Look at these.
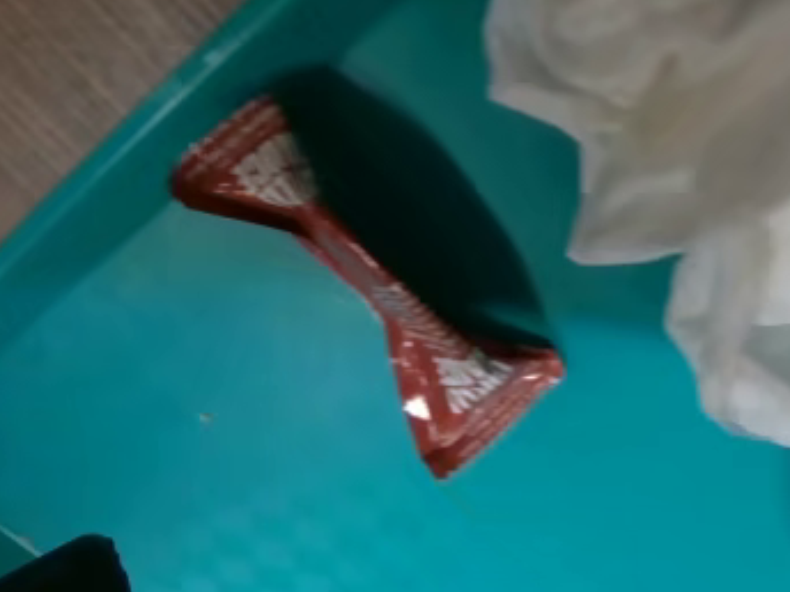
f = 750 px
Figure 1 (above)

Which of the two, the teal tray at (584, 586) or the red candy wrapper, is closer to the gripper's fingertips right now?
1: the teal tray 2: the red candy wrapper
2
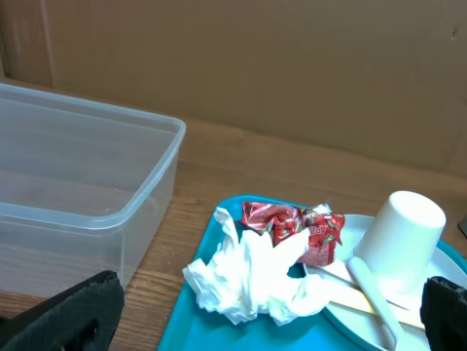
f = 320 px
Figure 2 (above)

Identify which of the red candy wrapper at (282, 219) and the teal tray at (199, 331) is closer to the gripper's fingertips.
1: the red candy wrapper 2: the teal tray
2
